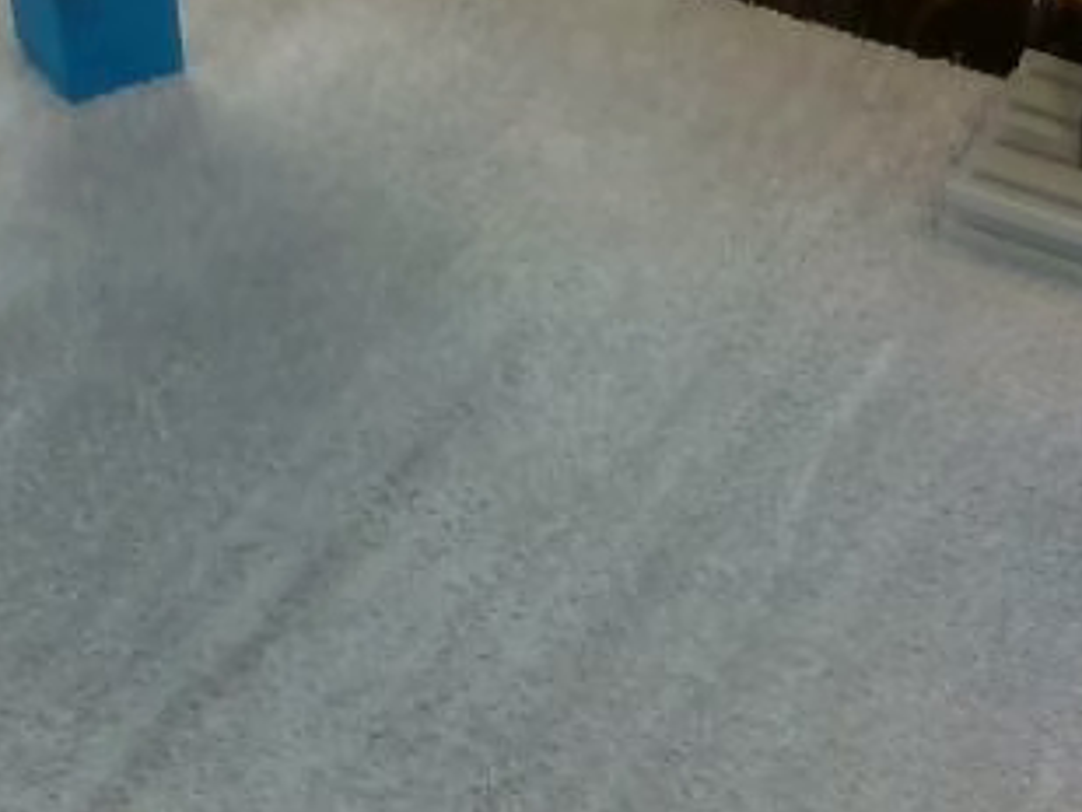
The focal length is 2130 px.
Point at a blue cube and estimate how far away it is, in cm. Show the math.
Location: (96, 26)
Endpoints: (15, 21), (178, 2)
Span in pixels = sqrt((178 - 15)**2 + (21 - 2)**2) = 164 px
Actual span ~ 4.9 cm
Depth = focal length * actual span / span in pixels = 2130 * 4.9 / 164 = 63.6 cm
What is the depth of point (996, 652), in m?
0.512
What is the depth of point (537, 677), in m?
0.505
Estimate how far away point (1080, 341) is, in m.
0.590
